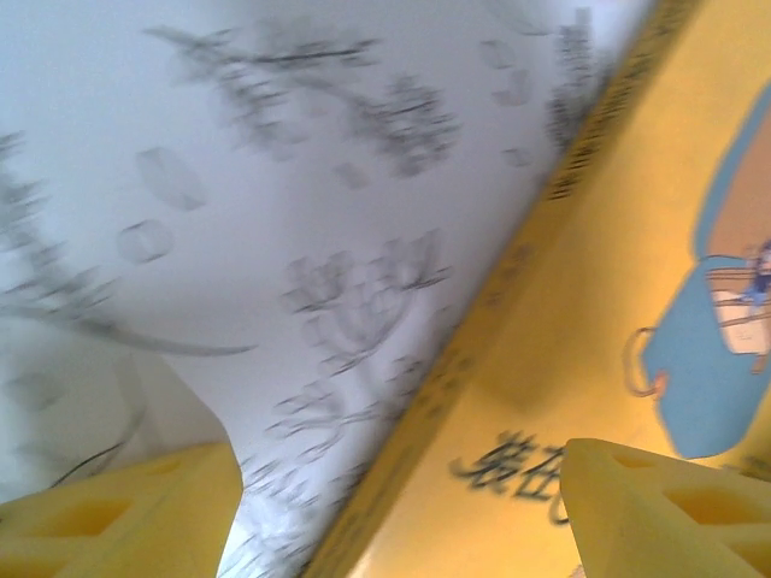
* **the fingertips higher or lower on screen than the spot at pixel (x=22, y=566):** higher
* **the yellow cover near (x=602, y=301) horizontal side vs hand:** right
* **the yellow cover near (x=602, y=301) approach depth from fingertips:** 2.4cm
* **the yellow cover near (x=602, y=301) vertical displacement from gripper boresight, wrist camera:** up: 2.4cm
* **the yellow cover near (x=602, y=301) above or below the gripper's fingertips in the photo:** above
